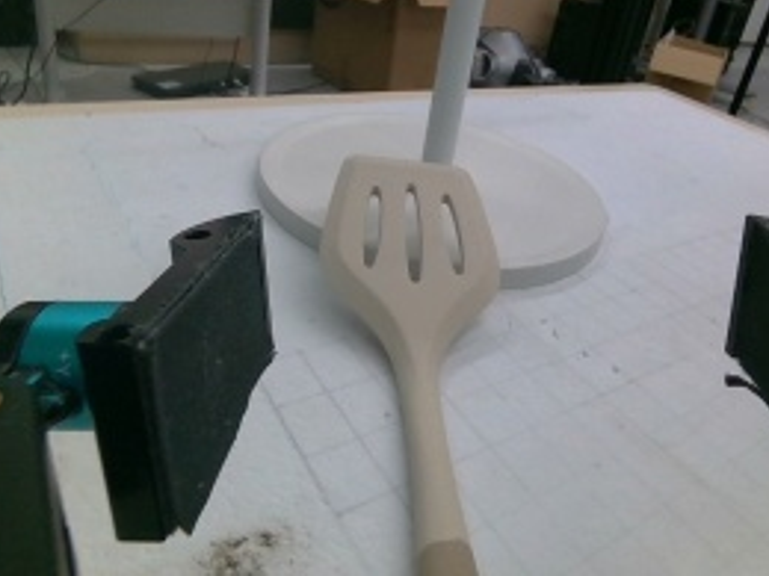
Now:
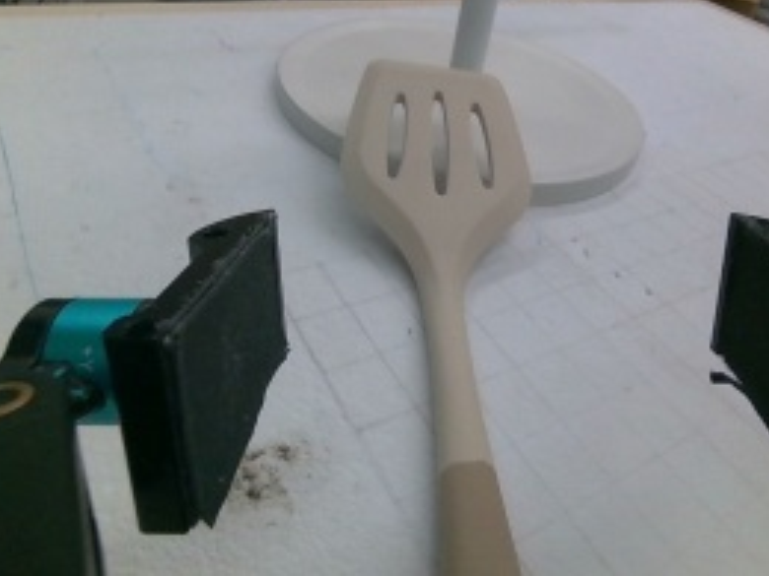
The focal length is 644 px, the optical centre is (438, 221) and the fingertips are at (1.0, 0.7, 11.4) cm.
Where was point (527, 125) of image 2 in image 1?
[496, 213]
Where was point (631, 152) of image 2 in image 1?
[595, 235]
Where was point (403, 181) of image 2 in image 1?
[379, 270]
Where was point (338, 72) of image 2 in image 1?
[316, 167]
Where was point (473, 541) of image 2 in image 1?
out of view
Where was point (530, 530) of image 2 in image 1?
out of view
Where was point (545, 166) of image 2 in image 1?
[513, 252]
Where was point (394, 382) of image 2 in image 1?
[373, 465]
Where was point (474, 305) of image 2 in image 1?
[449, 388]
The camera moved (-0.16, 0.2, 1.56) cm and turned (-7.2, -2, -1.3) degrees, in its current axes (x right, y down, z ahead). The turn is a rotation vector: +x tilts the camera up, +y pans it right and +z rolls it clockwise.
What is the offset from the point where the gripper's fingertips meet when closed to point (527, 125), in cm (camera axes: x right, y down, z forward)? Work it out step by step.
Match in image 1: (496, 213)
Lens distortion: small
Without the rotation = (496, 213) rotated by (7.2, 2, 1.3) degrees = (521, 133)
Disparity in y = 133 - 125 = 8 px, too small to triangulate
Estimated depth ≈ 34.2 cm
Right of the camera = (x - centre x) · depth / focal length = (527 - 438) · 34.2 / 644 = 4.7 cm
Down from the camera = (y - centre y) · depth / focal length = (125 - 221) · 34.2 / 644 = -5.1 cm
Offset = (right, down, depth) - fingertips = (4.7, -5.1, 34.2) - (1.0, 0.7, 11.4) = (3.7, -5.8, 22.8) cm
If I closed now, would that point be between the fingertips? no
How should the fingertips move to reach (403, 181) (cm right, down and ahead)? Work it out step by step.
Match in image 1: (379, 270)
Lens distortion: small
Without the rotation = (379, 270) rotated by (7.2, 2, 1.3) degrees = (402, 188)
Disparity in y = 188 - 181 = 7 px, too small to triangulate
Estimated depth ≈ 24.7 cm
Right of the camera = (x - centre x) · depth / focal length = (403 - 438) · 24.7 / 644 = -1.3 cm
Down from the camera = (y - centre y) · depth / focal length = (181 - 221) · 24.7 / 644 = -1.5 cm
Offset = (right, down, depth) - fingertips = (-1.3, -1.5, 24.7) - (1.0, 0.7, 11.4) = (-2.3, -2.2, 13.3) cm
If I closed now, would that point be between the fingertips? no
